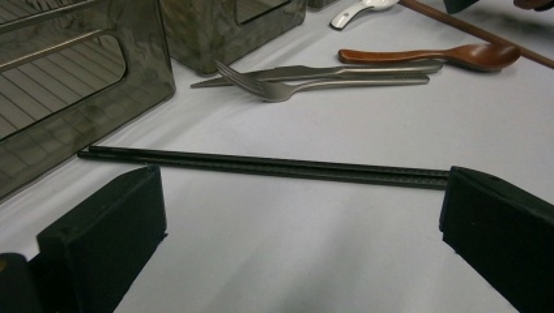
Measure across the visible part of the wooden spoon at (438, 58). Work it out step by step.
Physical span ≈ 17.4 cm
Edge pixels: (339, 58), (518, 58)
Apparent span = 518 − 339 = 179 px
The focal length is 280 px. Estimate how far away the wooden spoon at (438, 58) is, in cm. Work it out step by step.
Distance = focal length × physical span ÷ apparent span = 280 × 17.4 ÷ 179 = 27.2 cm
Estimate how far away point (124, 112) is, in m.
0.180
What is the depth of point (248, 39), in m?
0.243
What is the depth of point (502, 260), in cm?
6.8
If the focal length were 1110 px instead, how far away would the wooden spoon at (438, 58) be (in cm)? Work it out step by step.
Distance = focal length × physical span ÷ apparent span = 1110 × 17.4 ÷ 179 = 107.9 cm
